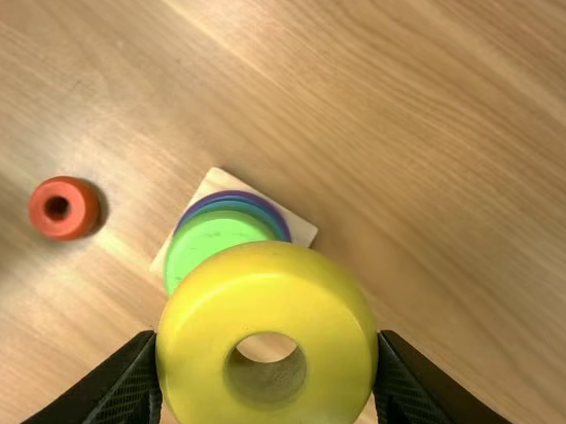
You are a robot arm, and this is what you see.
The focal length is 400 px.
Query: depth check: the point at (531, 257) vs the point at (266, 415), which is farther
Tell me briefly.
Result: Farther: the point at (531, 257)
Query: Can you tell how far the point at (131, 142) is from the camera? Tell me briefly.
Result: 27.9 centimetres.
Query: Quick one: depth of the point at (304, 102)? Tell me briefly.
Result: The depth is 28.8 centimetres.
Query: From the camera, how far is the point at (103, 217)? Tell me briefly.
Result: 27.8 centimetres from the camera.
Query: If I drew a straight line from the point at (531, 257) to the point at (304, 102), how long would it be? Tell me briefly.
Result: It's about 20.6 centimetres.
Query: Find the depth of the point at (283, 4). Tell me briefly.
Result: Looks like 28.4 centimetres.
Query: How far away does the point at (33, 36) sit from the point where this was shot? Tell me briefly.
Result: Somewhere near 27.0 centimetres.
